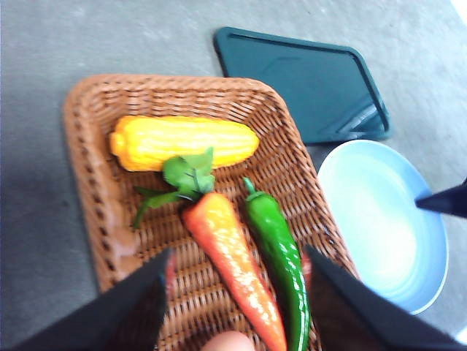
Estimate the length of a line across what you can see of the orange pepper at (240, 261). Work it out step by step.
True size ≈ 12.7 cm
Opposite edges: (200, 201), (283, 327)
Size in pixels = √((283 − 200)² + (327 − 201)²) = 151 px
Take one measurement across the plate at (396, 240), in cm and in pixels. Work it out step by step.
True size ≈ 21.3 cm
Opposite edges: (355, 140), (426, 308)
Size in pixels = √((426 − 355)² + (308 − 140)²) = 182 px
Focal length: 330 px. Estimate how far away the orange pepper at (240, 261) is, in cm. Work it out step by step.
Depth = focal length × true size / size in pixels = 330 × 12.7 / 151 = 27.8 cm
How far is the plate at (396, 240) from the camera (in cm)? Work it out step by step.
Depth = focal length × true size / size in pixels = 330 × 21.3 / 182 = 38.6 cm
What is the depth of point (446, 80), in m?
0.696
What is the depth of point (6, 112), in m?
0.265
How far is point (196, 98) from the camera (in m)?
0.298
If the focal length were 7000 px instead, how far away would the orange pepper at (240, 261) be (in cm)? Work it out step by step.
Depth = focal length × true size / size in pixels = 7000 × 12.7 / 151 = 588.7 cm
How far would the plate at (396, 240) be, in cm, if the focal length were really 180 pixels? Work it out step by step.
Depth = focal length × true size / size in pixels = 180 × 21.3 / 182 = 21.1 cm
